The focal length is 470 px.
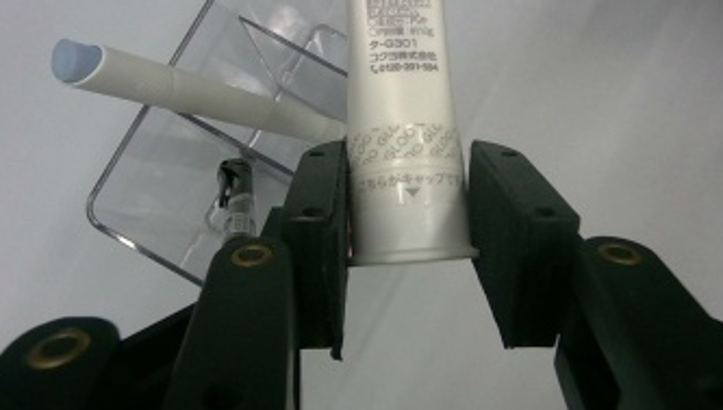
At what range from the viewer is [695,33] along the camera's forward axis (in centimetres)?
24.7

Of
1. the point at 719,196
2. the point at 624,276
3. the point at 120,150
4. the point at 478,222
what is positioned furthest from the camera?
the point at 719,196

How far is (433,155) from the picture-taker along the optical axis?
10.1 cm

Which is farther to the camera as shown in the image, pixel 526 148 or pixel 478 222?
pixel 526 148

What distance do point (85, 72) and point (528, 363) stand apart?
22.9 cm

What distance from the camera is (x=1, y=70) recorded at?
0.255 metres

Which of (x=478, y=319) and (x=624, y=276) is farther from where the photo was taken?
(x=478, y=319)

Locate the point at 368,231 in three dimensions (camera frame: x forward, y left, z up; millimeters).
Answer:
(101, -2, -6)

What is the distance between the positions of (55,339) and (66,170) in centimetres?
22.5

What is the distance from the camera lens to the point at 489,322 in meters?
0.243

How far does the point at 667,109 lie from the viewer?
0.245m

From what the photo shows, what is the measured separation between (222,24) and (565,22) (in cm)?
18.3

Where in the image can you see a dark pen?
(235, 181)

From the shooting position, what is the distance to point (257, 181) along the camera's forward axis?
0.818ft

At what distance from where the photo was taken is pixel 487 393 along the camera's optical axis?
0.241 m

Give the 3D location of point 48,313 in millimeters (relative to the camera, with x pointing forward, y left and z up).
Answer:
(249, 162, -56)

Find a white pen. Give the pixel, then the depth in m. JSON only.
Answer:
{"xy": [172, 90], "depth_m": 0.139}

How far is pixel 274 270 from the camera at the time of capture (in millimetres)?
73

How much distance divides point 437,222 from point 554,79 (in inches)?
7.37

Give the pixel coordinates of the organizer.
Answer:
(150,202)
